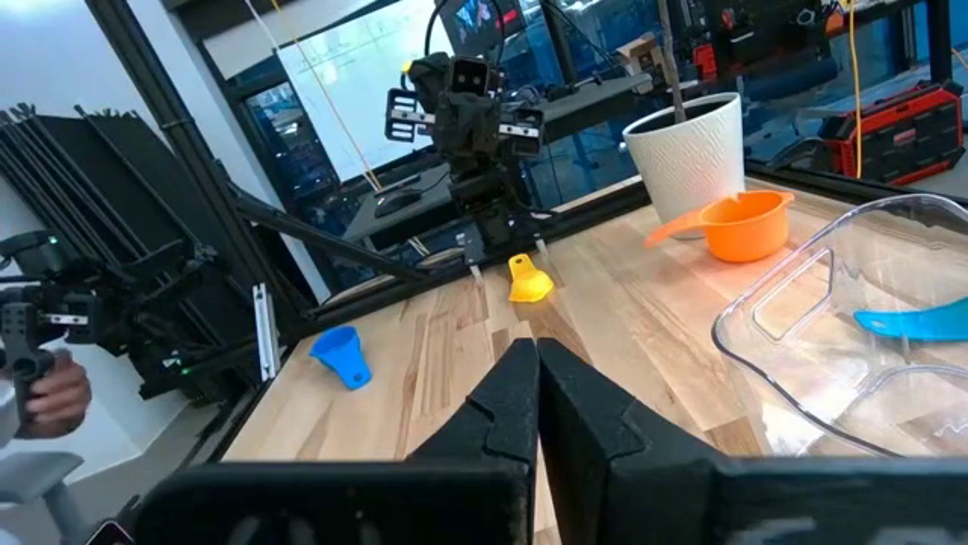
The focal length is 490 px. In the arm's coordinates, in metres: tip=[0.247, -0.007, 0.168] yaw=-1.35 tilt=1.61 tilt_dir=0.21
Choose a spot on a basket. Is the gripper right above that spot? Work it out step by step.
Basket: at (847, 341)
Spot straight below the gripper: below the picture
Offset right in the picture ≈ 0.187 m
Offset up in the picture ≈ 0.212 m
Picture right, in the arm's axes = (cos(yaw), sin(yaw)) = (cos(-1.35), sin(-1.35)) = (0.219, -0.976)
Picture up, in the arm's axes = (-sin(yaw), cos(yaw)) = (0.976, 0.219)
Move = offset right * picture right + offset up * picture up = 0.187 * (0.219, -0.976) + 0.212 * (0.976, 0.219) = (0.248, -0.136) m
Target = tip + move = (0.247, -0.007) + (0.248, -0.136) = (0.495, -0.143) m
Distance to move = sqrt(0.248^2 + (-0.136)^2) = 0.283 m
Lined up (within 0.02 m)? 0.283 >= 0.02, so no
